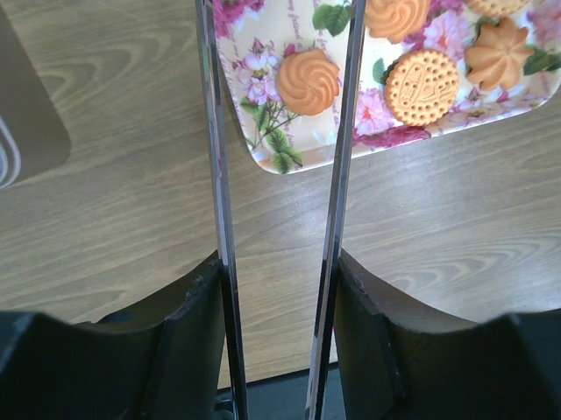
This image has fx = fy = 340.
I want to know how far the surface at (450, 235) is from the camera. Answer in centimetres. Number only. 28.1
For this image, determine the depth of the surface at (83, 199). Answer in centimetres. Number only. 26.4
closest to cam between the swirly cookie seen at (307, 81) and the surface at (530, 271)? swirly cookie seen at (307, 81)
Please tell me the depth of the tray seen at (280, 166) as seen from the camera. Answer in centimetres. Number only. 24.4
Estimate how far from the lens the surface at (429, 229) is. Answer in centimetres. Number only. 27.9
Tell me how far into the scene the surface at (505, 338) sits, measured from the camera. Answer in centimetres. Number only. 3.5
